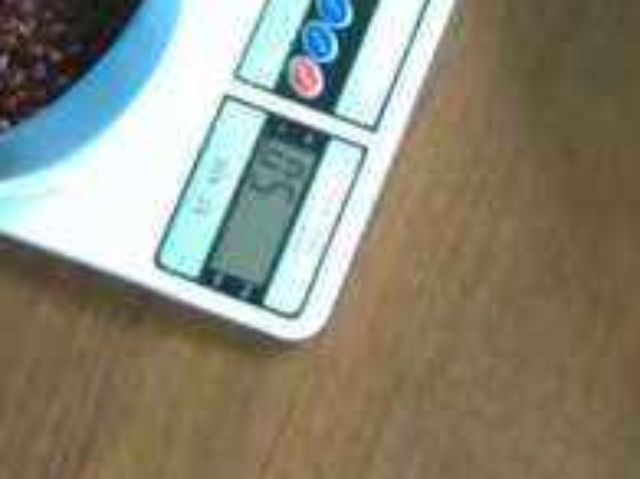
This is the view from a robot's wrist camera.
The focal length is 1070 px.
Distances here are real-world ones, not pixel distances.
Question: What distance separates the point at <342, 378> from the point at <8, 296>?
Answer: 13.0 cm

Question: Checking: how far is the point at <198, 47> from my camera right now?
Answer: 39.6 cm

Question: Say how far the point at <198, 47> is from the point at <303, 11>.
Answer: 4.0 cm

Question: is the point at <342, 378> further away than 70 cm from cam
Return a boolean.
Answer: False

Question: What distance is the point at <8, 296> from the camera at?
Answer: 40.7 cm

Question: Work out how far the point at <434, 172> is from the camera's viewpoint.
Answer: 39.4 cm

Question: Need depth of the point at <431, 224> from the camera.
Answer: 38.9 cm

